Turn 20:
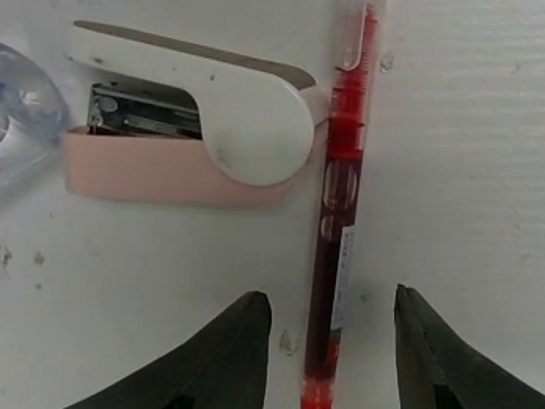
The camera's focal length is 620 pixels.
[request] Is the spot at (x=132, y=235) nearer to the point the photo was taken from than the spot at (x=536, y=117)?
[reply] no
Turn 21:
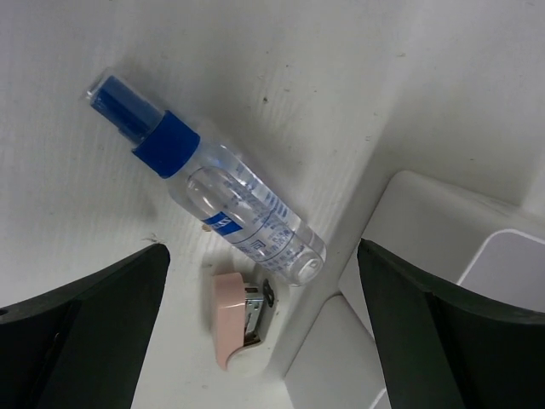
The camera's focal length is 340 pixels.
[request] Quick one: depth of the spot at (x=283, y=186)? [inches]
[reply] 7.0 inches
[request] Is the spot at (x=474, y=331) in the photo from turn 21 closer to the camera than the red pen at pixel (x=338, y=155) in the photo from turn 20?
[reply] yes
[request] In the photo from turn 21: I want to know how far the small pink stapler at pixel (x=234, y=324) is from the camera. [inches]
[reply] 7.1 inches
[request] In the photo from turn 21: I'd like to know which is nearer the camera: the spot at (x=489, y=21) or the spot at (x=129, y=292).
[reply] the spot at (x=129, y=292)
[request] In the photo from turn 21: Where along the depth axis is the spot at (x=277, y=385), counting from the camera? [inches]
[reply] 10.2 inches
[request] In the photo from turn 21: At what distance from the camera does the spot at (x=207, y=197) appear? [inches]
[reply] 5.3 inches
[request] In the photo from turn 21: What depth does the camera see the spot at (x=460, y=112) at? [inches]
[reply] 7.7 inches
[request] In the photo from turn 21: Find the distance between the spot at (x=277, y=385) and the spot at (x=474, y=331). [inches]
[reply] 9.1 inches
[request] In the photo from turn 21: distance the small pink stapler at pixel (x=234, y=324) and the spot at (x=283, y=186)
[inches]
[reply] 3.1 inches
